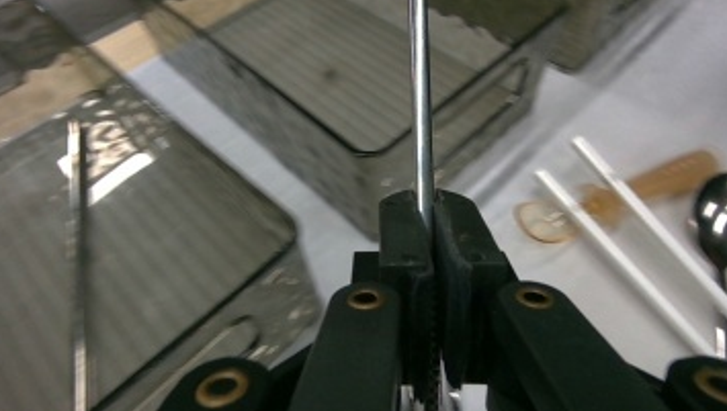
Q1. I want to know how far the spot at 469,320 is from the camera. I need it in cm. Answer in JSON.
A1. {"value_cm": 7.8}

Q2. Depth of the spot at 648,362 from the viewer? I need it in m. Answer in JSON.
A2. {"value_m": 0.198}

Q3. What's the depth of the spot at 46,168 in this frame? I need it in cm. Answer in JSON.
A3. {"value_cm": 29.8}

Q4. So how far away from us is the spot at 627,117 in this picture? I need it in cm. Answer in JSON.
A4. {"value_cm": 28.0}

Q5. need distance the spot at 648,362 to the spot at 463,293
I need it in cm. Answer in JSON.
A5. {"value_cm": 17.6}

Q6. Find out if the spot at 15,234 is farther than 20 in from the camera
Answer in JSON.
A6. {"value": false}

